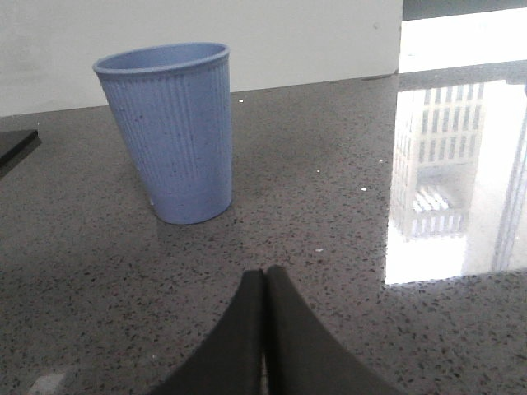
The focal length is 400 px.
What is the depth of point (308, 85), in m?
0.549
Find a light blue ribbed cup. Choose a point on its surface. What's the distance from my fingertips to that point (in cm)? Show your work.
Where the fingertips would meet: at (269, 298), depth: about 11.7 cm
Light blue ribbed cup: at (167, 92), depth: about 21.9 cm
Ahead = object depth - fingertip depth = 21.9 - 11.7 = 10.2 cm
Right of the fingertips: about -5.4 cm
Down from the fingertips: about -8.4 cm
Distance = sqrt(ahead^2 + right^2 + down^2) = sqrt(10.2^2 + (-5.4)^2 + (-8.4)^2) = 14.3 cm
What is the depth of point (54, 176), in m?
0.366
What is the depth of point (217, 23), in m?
0.519
